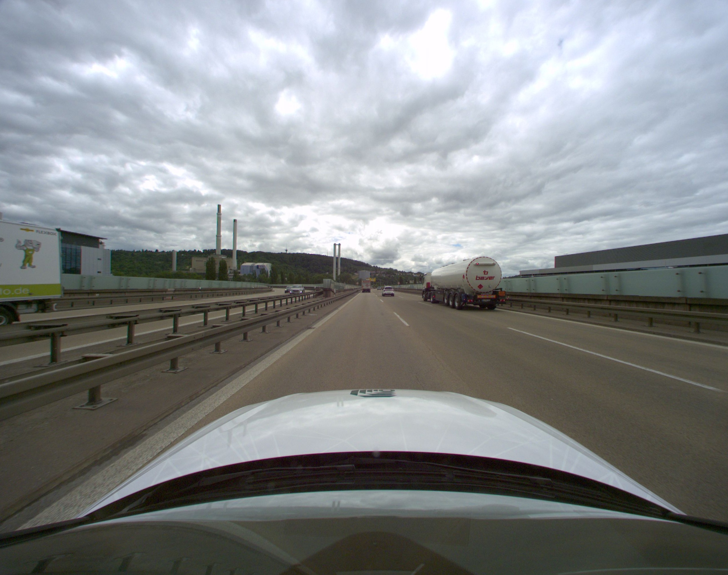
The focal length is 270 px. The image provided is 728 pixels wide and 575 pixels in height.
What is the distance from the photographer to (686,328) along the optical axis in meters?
8.94

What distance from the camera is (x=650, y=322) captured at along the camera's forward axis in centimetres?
965

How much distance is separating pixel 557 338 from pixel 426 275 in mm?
21076

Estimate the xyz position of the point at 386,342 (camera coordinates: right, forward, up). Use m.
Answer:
(0.47, 7.51, -1.55)

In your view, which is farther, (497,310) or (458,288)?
(458,288)

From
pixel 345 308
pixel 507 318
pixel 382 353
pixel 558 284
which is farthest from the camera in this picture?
pixel 345 308

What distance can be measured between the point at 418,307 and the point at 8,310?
19354 mm

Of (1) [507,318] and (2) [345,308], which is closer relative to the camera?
(1) [507,318]

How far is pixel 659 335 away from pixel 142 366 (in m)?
12.6

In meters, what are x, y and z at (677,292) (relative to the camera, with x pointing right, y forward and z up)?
(10.95, 9.68, -0.25)

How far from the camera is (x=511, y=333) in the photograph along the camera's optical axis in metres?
8.69

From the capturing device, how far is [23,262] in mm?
8598

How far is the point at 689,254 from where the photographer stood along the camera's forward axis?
62149mm

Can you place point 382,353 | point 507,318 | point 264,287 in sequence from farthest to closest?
point 264,287
point 507,318
point 382,353

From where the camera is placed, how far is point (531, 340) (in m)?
7.51

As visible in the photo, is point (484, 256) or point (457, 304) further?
point (457, 304)

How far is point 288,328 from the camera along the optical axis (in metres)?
9.54

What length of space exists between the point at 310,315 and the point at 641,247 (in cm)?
9500

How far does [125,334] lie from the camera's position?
23.9 feet

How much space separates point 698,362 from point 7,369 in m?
11.8

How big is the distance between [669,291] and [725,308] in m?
1.60

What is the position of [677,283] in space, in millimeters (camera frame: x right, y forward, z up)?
(10943, 9680, 75)

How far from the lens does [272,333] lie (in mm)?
8401
